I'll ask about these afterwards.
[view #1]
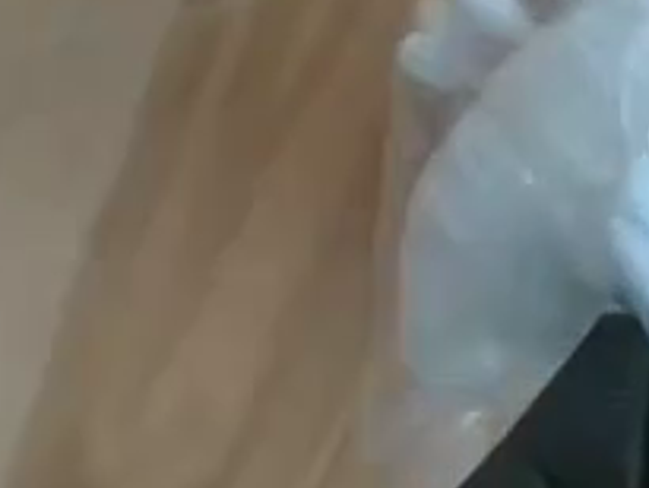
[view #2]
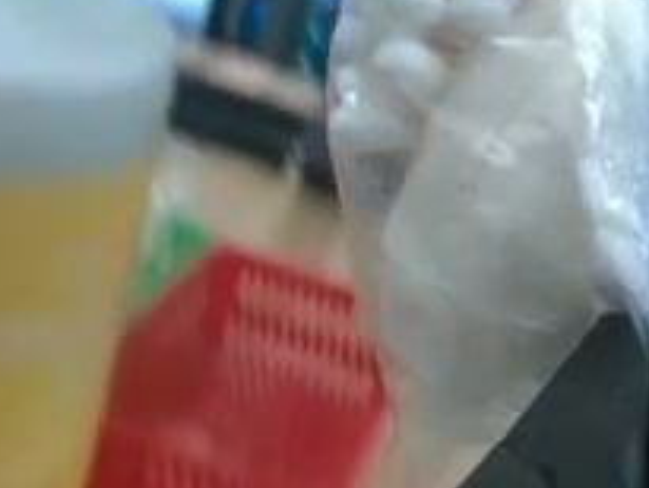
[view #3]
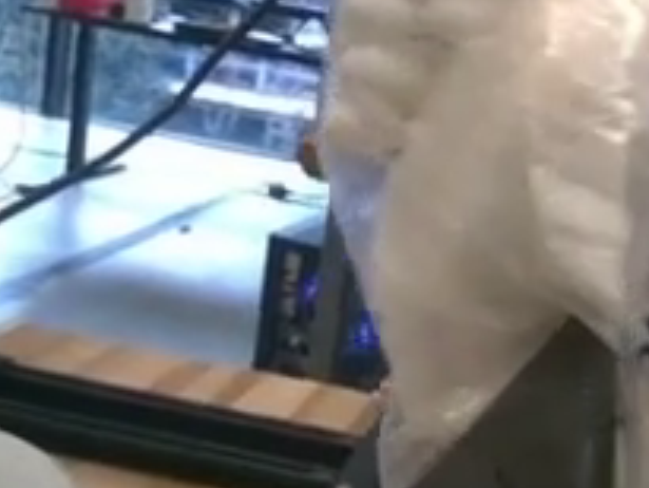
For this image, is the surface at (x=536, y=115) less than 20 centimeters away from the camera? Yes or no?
Yes
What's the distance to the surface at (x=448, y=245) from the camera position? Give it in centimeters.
11.4
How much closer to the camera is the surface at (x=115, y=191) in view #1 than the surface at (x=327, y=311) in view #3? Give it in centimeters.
210.7
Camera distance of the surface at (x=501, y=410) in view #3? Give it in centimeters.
8.0
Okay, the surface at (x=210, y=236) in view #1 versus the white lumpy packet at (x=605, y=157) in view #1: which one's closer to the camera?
white lumpy packet at (x=605, y=157) in view #1
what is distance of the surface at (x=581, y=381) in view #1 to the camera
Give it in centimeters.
8.5
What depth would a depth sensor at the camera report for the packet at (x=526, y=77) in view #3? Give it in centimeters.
11.1
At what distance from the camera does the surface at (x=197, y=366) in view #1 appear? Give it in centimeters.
14.7
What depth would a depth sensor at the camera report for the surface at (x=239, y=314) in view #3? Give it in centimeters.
353.3
